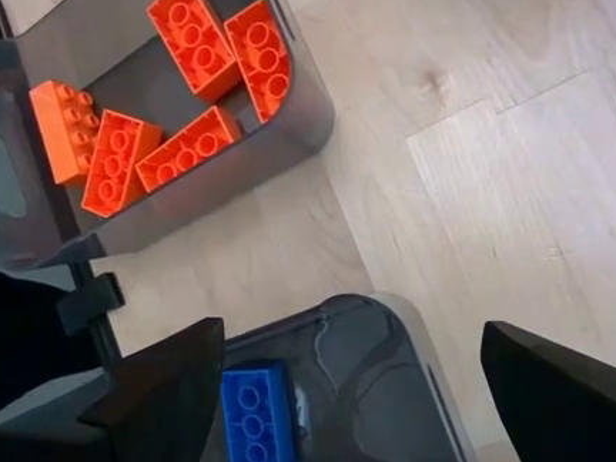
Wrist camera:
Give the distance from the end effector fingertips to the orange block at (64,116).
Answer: approx 27.3 cm
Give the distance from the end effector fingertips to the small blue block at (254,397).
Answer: approx 16.8 cm
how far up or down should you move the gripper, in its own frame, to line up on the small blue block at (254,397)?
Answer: 10.9 cm down
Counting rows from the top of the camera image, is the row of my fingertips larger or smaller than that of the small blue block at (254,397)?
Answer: smaller
